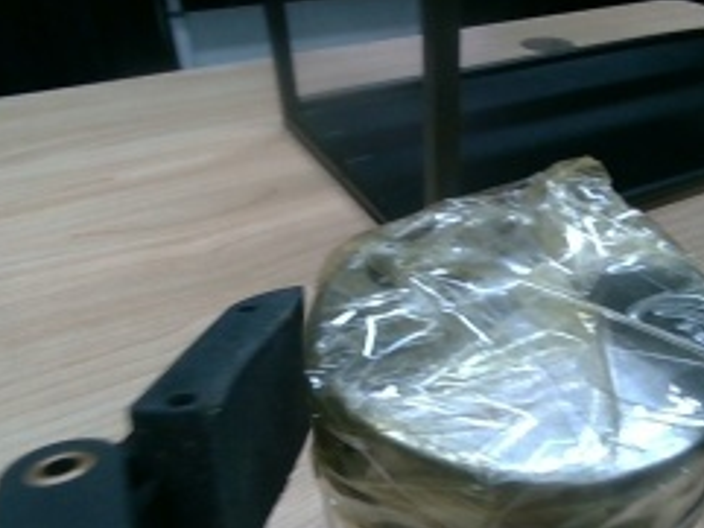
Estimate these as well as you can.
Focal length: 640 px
[request] Tell me how far into the scene point (404, 42) sits, measured from the camera.
A) 1056 millimetres
B) 2195 millimetres
C) 508 millimetres
D) 244 millimetres
[reply] C)
[request] Tell me how far into the scene point (65, 53) sits, measured from the camera.
A) 1759 millimetres
B) 6482 millimetres
C) 3377 millimetres
[reply] A)
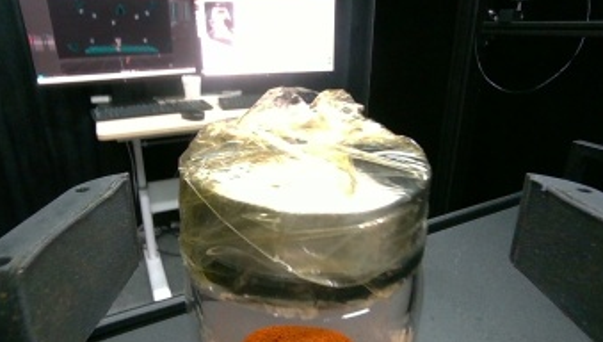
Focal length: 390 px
[request] Tell me how far into the scene point (164, 193) sits, measured from the camera.
A) 598 millimetres
B) 1011 millimetres
C) 2889 millimetres
D) 1709 millimetres
[reply] D)
[request] Tell me how far into the scene point (217, 34) sits, measured from the camera.
A) 3088 millimetres
B) 578 millimetres
C) 1011 millimetres
D) 1767 millimetres
[reply] D)
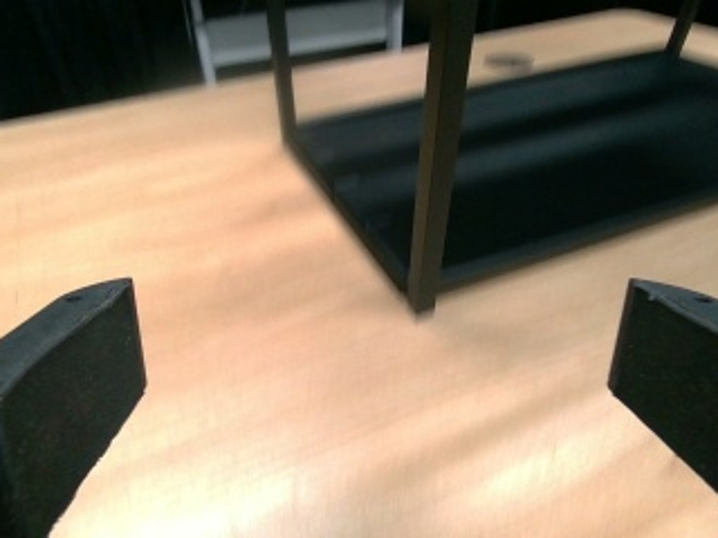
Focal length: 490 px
[request] Tell me how far into the scene point (250, 252) sits, measured from the camera.
A) 238 millimetres
B) 436 millimetres
[reply] A)
[request] Tell me how far into the scene point (548, 444) sits, measured from the camera.
A) 53 millimetres
B) 92 millimetres
C) 161 millimetres
[reply] C)
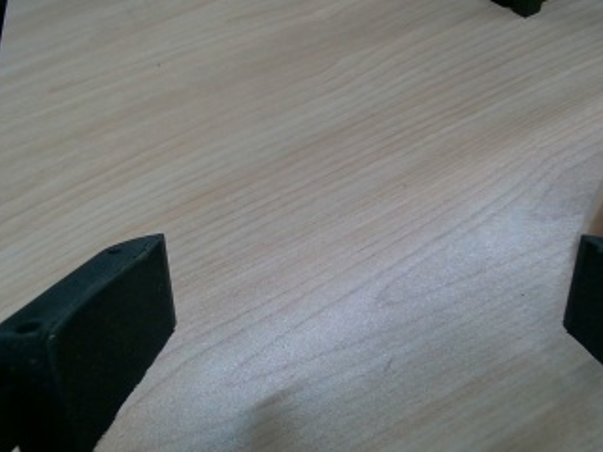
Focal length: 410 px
[request] Tell me how far into the scene point (285, 193) sits, measured from the camera.
A) 174 millimetres
B) 87 millimetres
C) 349 millimetres
[reply] A)
[request] Tell me how far into the scene point (32, 32) sits, measured from the camera.
A) 350 millimetres
B) 203 millimetres
[reply] A)
